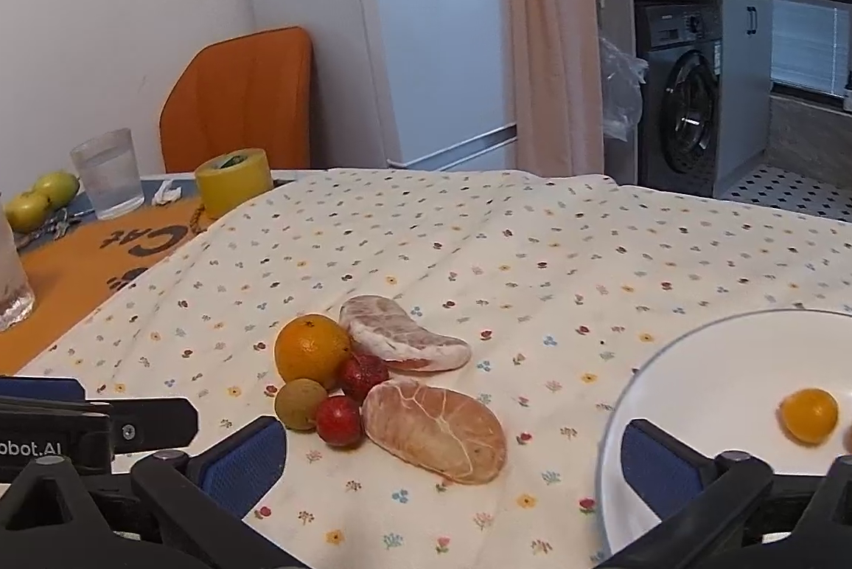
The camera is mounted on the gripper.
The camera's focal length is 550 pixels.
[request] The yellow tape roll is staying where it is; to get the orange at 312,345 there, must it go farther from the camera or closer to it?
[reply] farther
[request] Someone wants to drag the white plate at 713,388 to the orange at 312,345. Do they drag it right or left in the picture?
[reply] left
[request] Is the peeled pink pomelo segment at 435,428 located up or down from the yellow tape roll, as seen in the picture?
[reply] down
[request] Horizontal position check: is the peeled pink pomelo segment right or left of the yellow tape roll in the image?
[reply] right
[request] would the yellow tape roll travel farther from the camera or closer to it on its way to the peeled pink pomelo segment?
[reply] closer
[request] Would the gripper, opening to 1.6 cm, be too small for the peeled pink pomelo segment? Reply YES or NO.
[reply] YES
